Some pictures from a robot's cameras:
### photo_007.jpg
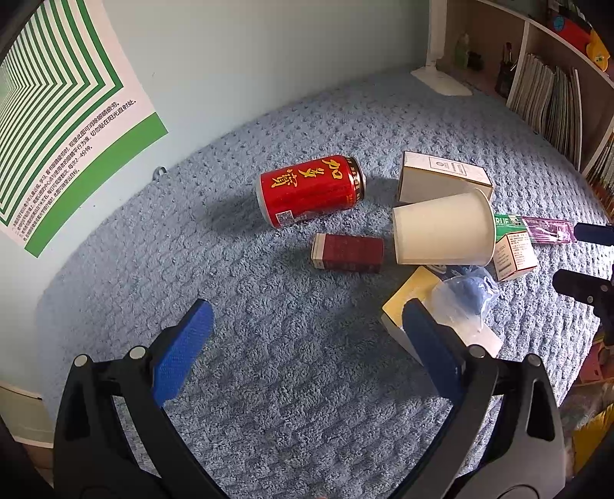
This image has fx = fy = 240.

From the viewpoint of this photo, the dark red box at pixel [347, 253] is 225 mm away.
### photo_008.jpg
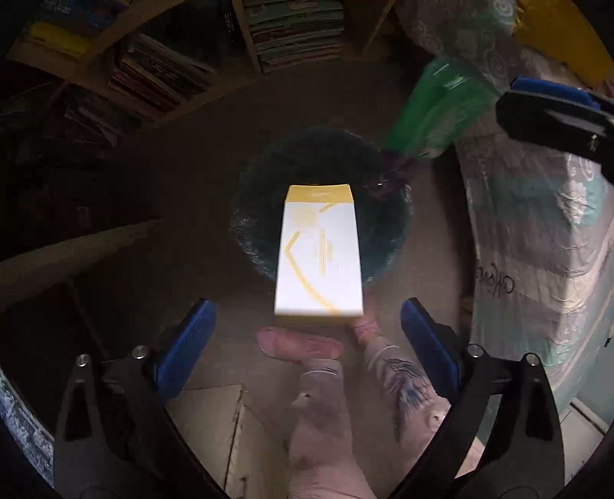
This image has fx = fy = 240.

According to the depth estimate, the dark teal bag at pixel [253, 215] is 336 mm from the camera.
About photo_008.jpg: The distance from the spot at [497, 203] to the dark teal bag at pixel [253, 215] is 477 mm.
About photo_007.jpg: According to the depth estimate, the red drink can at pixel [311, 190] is 235 mm from the camera.
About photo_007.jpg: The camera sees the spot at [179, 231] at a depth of 310 mm.
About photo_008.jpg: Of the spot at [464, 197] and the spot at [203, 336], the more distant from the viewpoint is the spot at [464, 197].
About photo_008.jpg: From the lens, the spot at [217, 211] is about 570 mm away.
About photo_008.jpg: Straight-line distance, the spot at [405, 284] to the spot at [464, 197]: 331 mm.
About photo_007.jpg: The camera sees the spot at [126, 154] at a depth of 322 mm.
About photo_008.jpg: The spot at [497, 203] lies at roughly 373 mm from the camera.
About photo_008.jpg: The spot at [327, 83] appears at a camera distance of 532 mm.
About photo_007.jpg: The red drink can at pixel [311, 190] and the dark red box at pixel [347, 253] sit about 72 mm from each other.
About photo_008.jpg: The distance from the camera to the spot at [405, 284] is 637 mm.
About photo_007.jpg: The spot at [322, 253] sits 229 mm from the camera.
